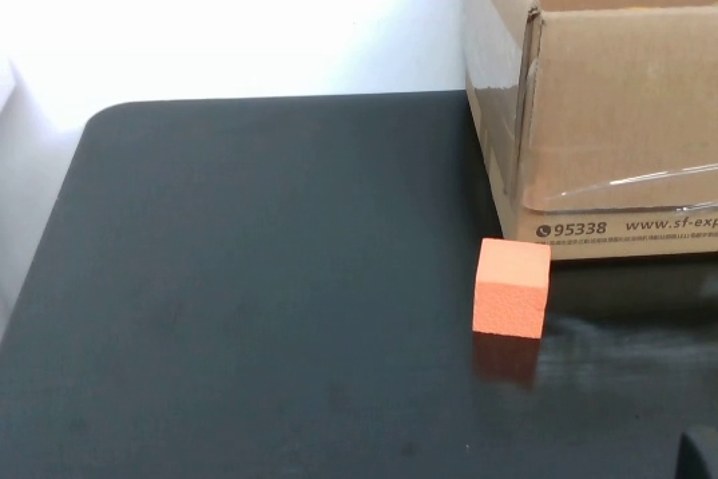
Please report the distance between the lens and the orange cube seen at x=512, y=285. 41.4 centimeters
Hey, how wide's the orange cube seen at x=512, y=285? 3.8 centimeters
